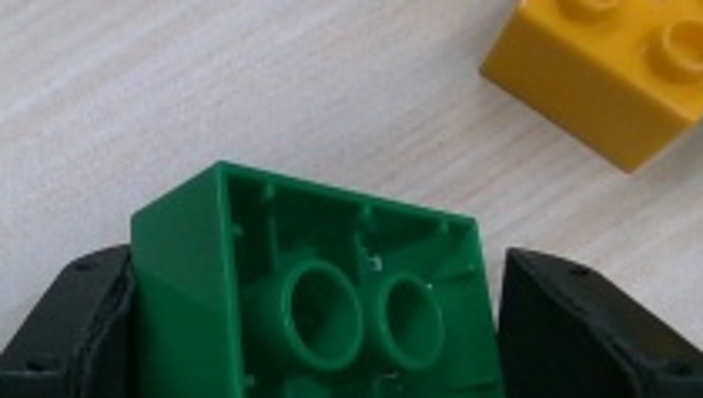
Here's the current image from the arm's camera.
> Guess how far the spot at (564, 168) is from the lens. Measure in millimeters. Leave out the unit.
129
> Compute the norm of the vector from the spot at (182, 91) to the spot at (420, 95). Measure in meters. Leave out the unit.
0.041
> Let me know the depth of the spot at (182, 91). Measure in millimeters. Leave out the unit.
125
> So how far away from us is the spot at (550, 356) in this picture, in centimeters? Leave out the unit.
8.5
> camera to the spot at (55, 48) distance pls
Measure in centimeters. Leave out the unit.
12.5
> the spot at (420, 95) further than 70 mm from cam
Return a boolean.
True
